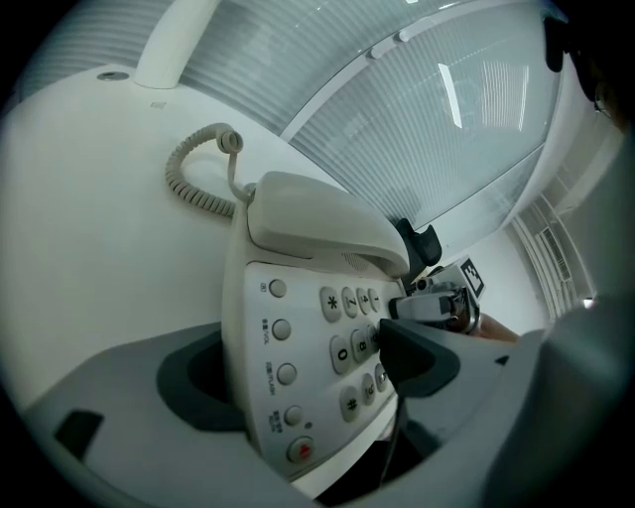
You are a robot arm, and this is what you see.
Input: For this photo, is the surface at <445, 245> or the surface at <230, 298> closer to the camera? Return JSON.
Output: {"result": "surface at <230, 298>"}
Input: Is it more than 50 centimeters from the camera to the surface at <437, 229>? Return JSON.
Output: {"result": true}
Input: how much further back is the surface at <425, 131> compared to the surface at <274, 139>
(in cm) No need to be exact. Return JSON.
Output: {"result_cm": 9}
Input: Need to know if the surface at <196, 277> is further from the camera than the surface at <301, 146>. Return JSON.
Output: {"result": false}
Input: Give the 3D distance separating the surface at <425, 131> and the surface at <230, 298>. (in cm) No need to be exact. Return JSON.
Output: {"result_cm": 69}
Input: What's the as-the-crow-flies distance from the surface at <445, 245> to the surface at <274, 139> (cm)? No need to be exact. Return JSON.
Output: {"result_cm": 201}
